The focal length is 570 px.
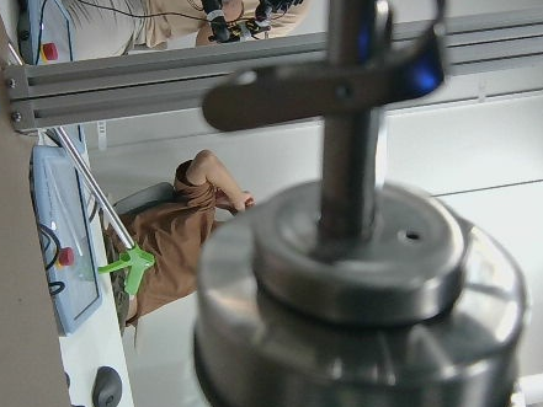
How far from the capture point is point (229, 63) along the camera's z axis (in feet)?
1.866

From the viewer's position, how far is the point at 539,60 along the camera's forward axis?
0.608m

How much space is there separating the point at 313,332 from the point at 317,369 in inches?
0.43

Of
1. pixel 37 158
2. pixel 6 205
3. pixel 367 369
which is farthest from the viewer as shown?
pixel 37 158

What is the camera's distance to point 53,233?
2.845ft

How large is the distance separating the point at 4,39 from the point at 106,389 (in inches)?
28.68

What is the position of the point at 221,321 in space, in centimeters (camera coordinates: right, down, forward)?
(-1.5, 3.4, 16.7)

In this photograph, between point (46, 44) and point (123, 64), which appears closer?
point (123, 64)

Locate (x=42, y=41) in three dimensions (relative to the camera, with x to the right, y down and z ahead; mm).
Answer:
(-383, -272, 949)

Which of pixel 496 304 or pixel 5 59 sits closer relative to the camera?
pixel 496 304

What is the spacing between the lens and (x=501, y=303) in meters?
0.167

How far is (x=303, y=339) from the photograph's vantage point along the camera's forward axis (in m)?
0.156

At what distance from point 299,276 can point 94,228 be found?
109.8 cm

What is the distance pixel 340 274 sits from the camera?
15.5cm

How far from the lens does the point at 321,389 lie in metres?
0.148

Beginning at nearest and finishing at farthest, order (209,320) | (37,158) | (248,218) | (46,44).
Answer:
(209,320) < (248,218) < (37,158) < (46,44)

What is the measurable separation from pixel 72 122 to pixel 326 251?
46.7cm

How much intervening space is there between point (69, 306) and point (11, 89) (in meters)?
0.448

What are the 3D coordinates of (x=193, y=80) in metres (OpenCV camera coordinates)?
(-0.078, -0.124, 0.569)

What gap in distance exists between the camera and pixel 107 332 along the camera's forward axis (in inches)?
48.59

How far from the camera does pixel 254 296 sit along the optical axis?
16.9 cm

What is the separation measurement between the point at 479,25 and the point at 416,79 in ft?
1.600
